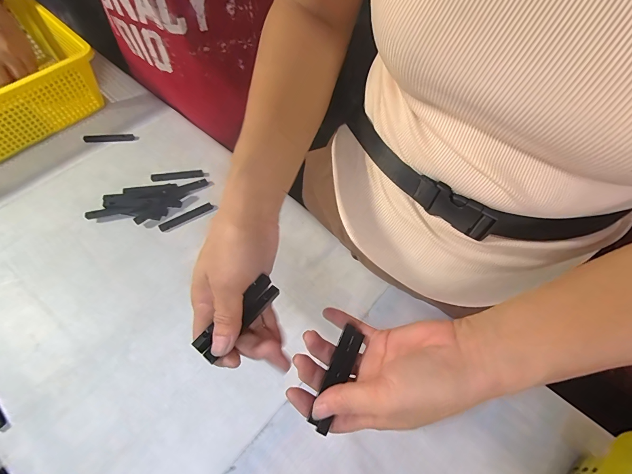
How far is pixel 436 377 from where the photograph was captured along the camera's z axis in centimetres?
19.0

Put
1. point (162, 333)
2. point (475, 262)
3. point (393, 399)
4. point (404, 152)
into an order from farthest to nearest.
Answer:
point (162, 333) > point (475, 262) > point (404, 152) > point (393, 399)

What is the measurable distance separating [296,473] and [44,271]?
39.2 cm

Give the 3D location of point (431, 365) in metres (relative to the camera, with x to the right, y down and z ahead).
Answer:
(0.070, 0.078, 0.196)

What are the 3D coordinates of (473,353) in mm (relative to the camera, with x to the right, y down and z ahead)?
(95, 70, 196)

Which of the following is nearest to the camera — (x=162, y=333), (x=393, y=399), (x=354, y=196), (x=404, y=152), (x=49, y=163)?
(x=393, y=399)

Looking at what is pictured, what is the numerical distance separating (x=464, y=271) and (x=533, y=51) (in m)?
0.172

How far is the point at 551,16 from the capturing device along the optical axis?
178 mm

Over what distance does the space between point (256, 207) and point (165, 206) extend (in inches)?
10.87

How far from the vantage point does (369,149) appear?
307 mm

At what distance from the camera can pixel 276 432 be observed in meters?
0.343

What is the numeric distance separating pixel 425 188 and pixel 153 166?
42.4 centimetres

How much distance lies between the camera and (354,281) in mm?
426

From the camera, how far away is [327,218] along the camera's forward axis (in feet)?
1.317

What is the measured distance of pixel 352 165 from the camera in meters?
0.322

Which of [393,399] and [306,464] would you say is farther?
[306,464]

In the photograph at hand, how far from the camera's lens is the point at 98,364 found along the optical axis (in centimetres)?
36.7

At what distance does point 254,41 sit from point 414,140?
301 mm

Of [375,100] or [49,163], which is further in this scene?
[49,163]

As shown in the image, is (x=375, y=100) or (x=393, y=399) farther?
(x=375, y=100)

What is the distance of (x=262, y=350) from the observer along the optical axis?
0.243 metres

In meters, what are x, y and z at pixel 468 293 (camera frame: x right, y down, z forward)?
(0.145, 0.054, 0.308)

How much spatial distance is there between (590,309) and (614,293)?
20 mm
